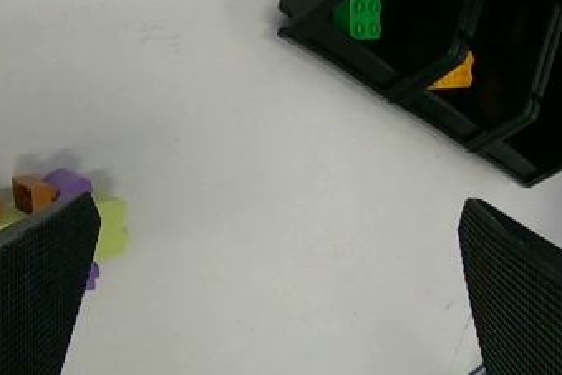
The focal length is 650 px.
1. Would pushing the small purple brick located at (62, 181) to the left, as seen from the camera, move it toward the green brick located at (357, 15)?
No.
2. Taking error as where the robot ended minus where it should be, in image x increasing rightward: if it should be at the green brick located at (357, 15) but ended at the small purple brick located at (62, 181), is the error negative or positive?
Negative.
